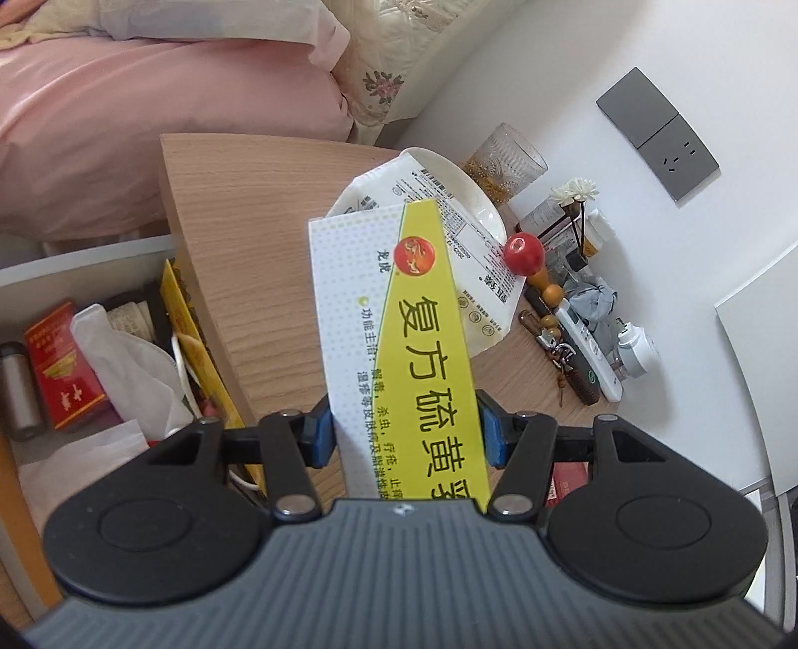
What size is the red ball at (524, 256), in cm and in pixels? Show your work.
True size ≈ 3.1 cm
Opposite edges: (516, 233), (531, 275)
Size in the image = √((531 - 516)² + (275 - 233)²) = 45 px
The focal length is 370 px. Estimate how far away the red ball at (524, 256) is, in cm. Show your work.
Distance = focal length × true size / size in the image = 370 × 3.1 / 45 = 25.5 cm
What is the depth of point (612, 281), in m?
0.456
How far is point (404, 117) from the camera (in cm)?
53.4
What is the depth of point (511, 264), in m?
0.252
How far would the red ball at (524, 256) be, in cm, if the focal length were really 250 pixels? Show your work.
Distance = focal length × true size / size in the image = 250 × 3.1 / 45 = 17.2 cm
